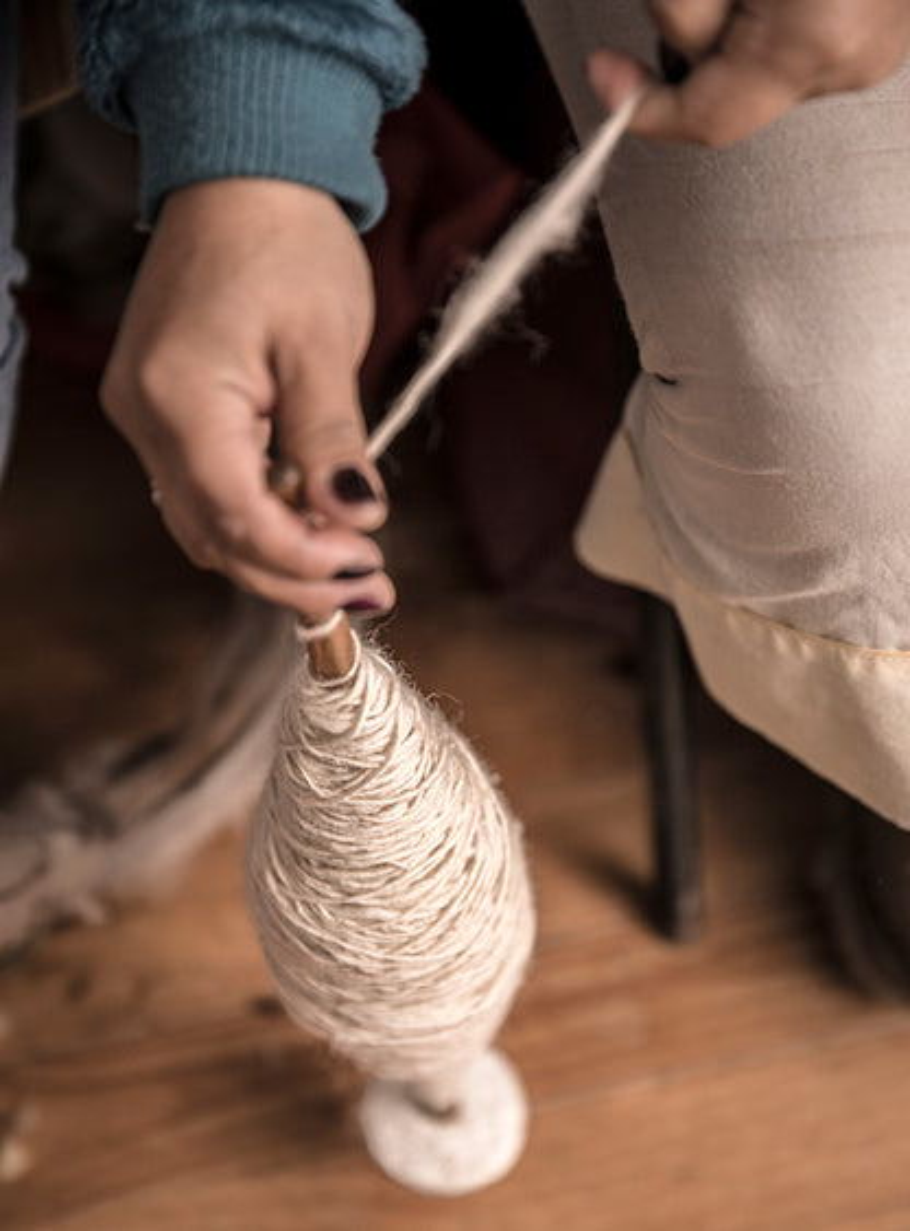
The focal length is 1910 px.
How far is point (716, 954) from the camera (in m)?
1.079
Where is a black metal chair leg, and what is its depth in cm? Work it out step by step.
Pixel: (672, 770)
Edge pixels: (659, 600), (681, 936)
Span in the image = sqrt((681 - 659)**2 + (936 - 600)**2) = 337 px
Actual span ~ 17.7 cm
Depth = focal length * actual span / span in the image = 1910 * 17.7 / 337 = 100.3 cm
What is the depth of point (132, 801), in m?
1.108
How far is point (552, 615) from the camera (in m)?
1.227
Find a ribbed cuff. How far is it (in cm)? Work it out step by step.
Pixel: (257, 121)
Edge pixels: (130, 99), (375, 138)
Span in the image = sqrt((375 - 130)**2 + (138 - 99)**2) = 248 px
Actual span ~ 9.0 cm
Depth = focal length * actual span / span in the image = 1910 * 9.0 / 248 = 69.3 cm
